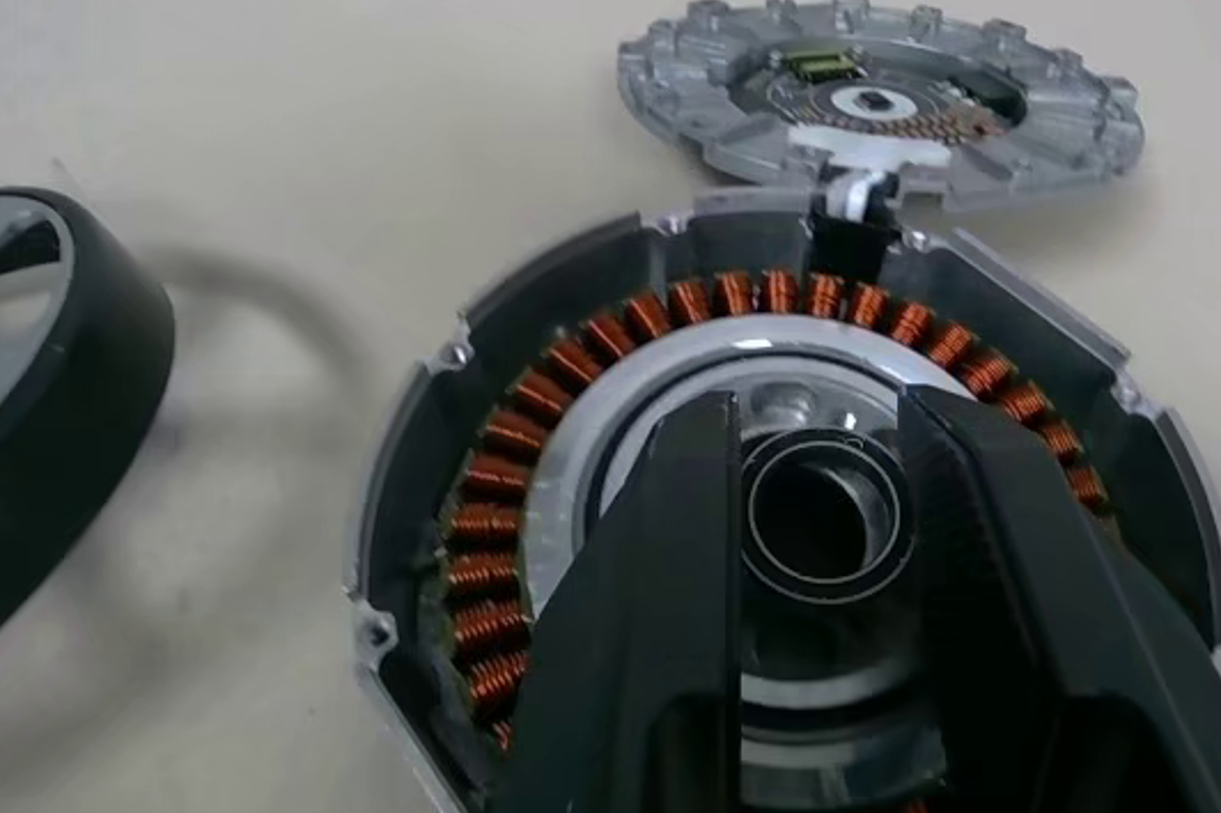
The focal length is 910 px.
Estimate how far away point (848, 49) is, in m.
0.18
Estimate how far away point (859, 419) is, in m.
0.11
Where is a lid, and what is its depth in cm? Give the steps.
Position in the image: (795, 95)
Opposite edges: (618, 61), (1140, 135)
Size in pixels = sqrt((1140 - 618)^2 + (135 - 61)^2) = 527 px
Actual size: about 8.8 cm
Depth = focal length * actual size / size in pixels = 910 * 8.8 / 527 = 15.2 cm
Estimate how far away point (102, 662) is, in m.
0.11
